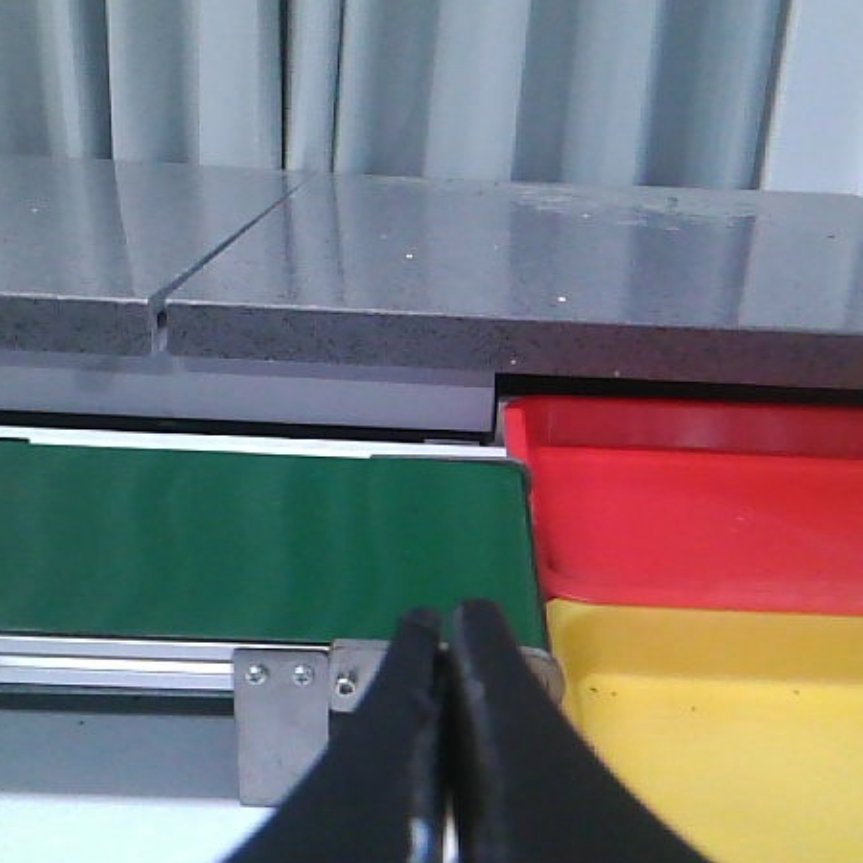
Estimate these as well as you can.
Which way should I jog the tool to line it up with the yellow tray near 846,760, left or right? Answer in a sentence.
To center on the yellow tray near 846,760, the arm must translate right.
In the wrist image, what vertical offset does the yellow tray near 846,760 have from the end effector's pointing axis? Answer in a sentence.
In gripper coordinates, the vertical delta from the gripper's pointing axis to the yellow tray near 846,760 is 18.7 cm down.
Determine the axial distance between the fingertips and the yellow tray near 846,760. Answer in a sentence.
The axial distance from the jaws to the yellow tray near 846,760 is 20.9 cm.
